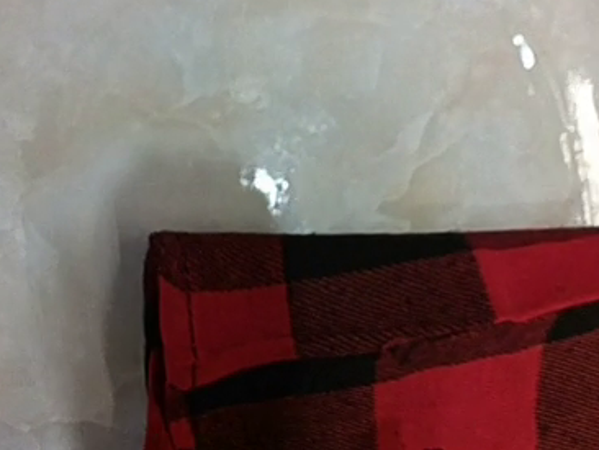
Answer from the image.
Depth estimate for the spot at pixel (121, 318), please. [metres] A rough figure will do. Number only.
0.11
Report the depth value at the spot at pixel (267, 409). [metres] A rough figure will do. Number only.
0.11
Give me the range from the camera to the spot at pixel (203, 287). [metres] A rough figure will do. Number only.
0.11
